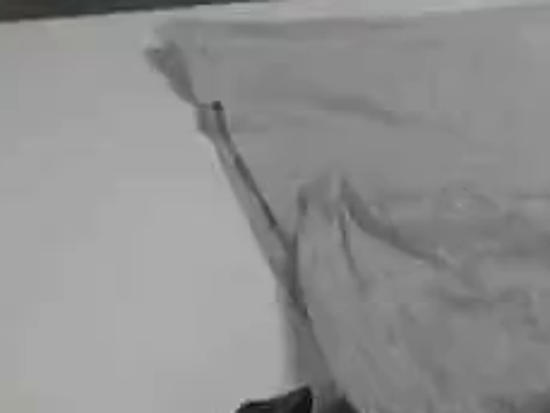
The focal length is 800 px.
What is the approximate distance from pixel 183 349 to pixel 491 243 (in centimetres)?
12.1

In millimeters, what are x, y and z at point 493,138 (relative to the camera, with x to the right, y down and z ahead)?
(106, -33, 371)

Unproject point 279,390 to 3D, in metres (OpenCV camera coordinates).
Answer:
(0.002, 0.056, 0.245)

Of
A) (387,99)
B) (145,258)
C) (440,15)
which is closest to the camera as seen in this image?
(145,258)

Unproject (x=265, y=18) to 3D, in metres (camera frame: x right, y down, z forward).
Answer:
(-0.004, -0.123, 0.530)

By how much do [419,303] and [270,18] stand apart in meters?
0.31

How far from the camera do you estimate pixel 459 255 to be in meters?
0.29

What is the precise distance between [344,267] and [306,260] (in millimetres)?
15

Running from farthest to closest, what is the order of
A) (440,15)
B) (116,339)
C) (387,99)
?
1. (440,15)
2. (387,99)
3. (116,339)

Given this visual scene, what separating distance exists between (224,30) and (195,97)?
0.07 meters

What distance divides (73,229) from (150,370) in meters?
0.09

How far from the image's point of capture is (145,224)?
1.078 ft

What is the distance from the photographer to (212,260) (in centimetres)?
30.5

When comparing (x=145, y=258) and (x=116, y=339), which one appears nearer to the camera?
(x=116, y=339)

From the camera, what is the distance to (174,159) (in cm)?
37.1

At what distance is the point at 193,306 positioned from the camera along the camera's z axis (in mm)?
283

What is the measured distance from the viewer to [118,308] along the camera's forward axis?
11.19 inches

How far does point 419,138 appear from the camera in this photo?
1.222 ft

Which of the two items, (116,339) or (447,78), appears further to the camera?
(447,78)

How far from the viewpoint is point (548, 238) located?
297mm

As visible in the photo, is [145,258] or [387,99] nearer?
[145,258]

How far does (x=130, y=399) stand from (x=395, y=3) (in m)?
0.39

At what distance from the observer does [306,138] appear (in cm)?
37.4
